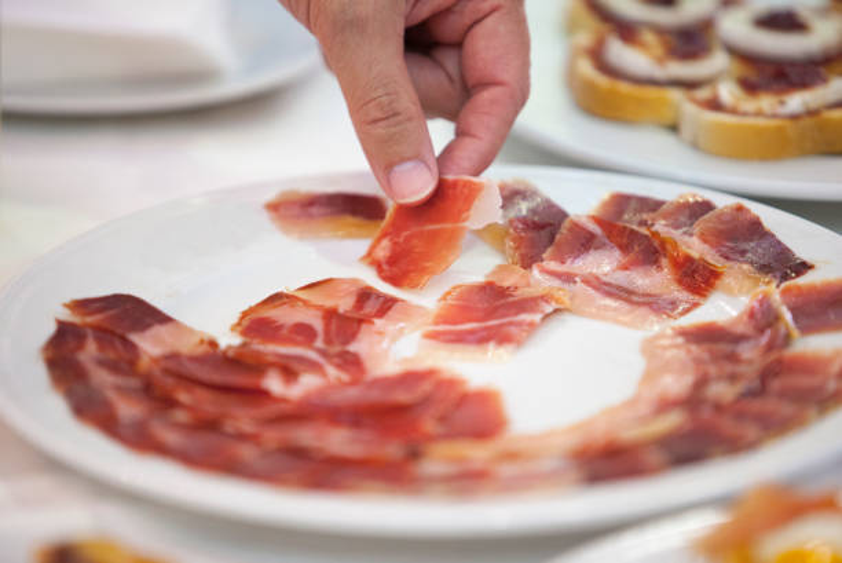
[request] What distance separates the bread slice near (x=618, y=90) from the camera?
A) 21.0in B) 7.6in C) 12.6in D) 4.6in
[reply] A
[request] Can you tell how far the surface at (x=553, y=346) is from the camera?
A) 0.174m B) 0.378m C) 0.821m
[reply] B
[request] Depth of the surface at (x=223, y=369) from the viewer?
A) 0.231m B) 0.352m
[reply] B
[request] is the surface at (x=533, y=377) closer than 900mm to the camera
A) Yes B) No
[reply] A
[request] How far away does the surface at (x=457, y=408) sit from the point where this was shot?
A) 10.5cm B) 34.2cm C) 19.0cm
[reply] B
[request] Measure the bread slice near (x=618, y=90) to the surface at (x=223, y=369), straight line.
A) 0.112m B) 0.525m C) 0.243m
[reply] C
